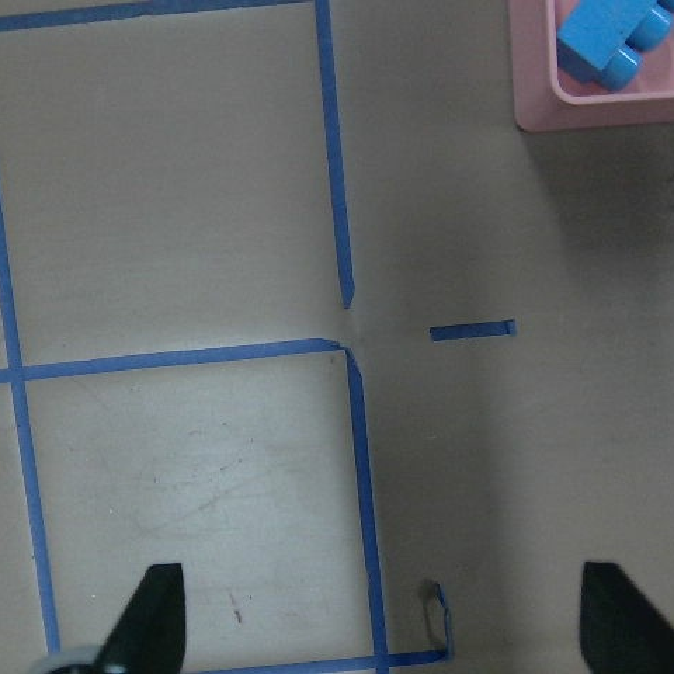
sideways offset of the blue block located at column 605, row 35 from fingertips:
Right by 15.6 centimeters.
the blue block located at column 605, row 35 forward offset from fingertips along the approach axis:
28.0 centimeters.
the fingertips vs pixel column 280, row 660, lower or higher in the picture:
Higher.
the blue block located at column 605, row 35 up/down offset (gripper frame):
Up by 22.0 centimeters.
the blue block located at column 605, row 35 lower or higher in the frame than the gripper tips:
Higher.
